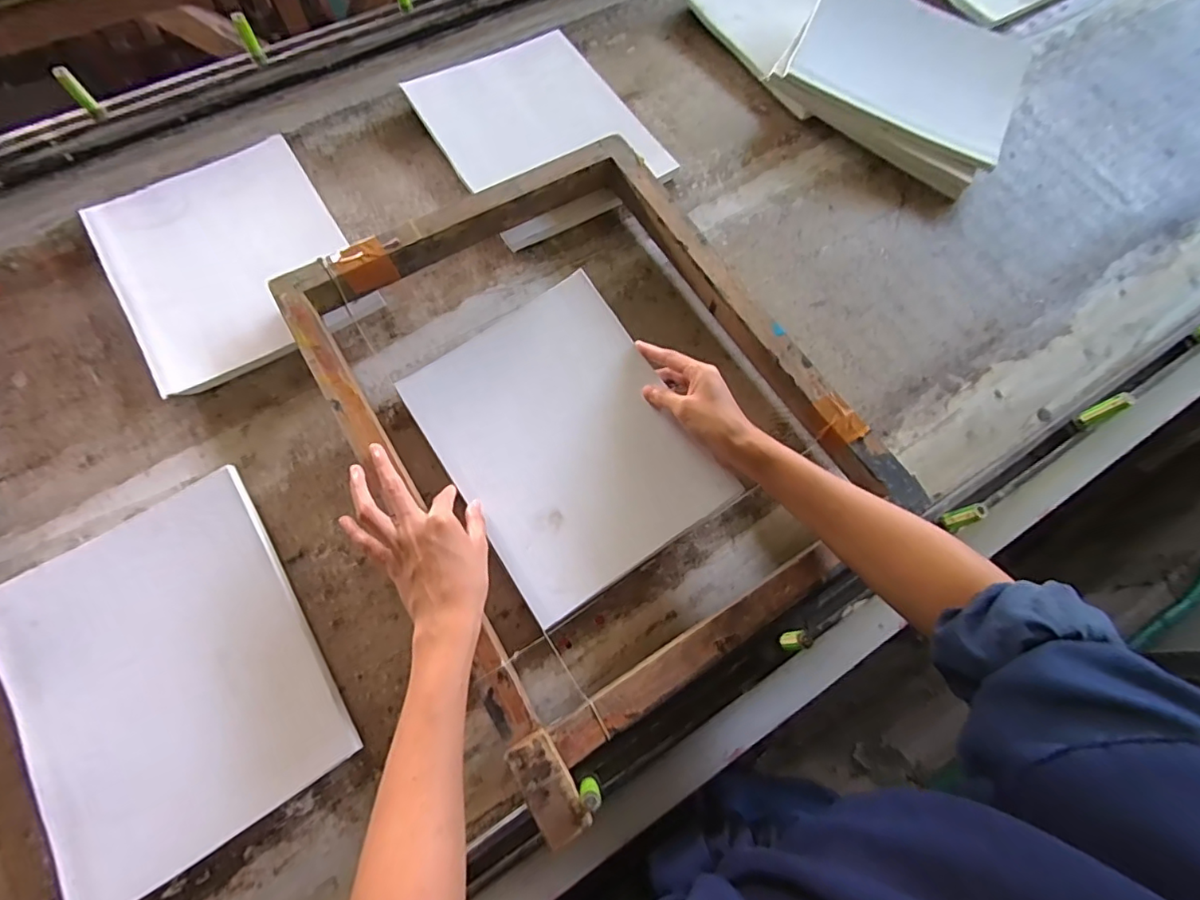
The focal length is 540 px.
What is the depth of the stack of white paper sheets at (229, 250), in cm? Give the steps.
Edges: (122, 310), (332, 215)
Real size ≈ 24.4 cm
Size in the image = √((332 - 122)² + (310 - 215)²) = 230 px
Distance = focal length × real size / size in the image = 540 × 24.4 / 230 = 57.3 cm
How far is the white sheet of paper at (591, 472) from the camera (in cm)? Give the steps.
Edges: (495, 322), (643, 561)
Real size ≈ 26.2 cm
Size in the image = √((643 - 495)² + (561 - 322)²) = 281 px
Distance = focal length × real size / size in the image = 540 × 26.2 / 281 = 50.3 cm
